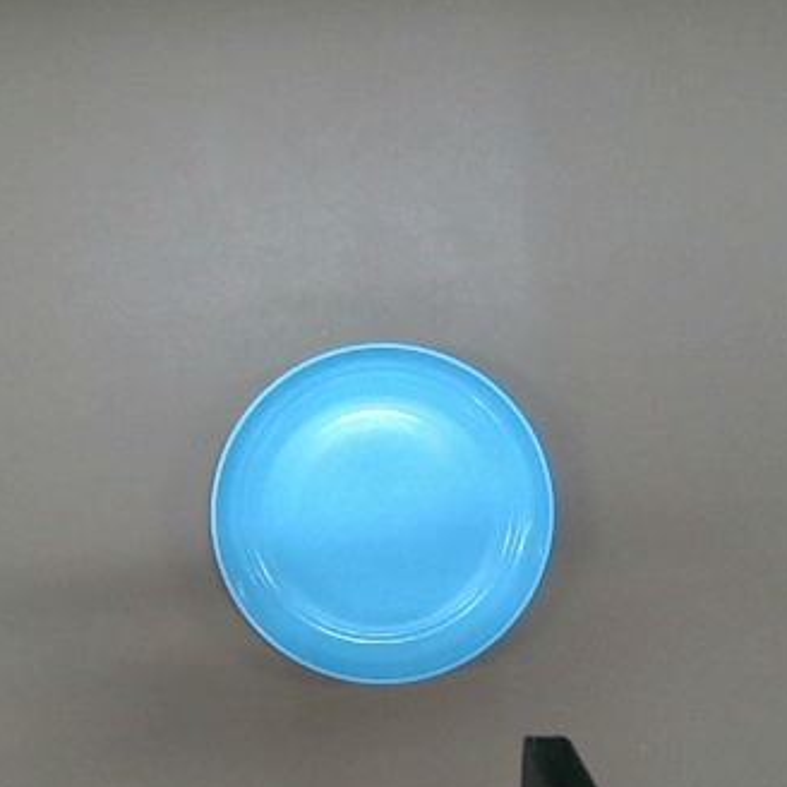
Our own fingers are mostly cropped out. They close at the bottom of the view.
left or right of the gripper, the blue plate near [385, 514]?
right
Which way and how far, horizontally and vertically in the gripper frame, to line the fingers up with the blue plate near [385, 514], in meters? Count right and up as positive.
[0.05, -0.04]
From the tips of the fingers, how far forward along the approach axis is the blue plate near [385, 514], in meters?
0.39
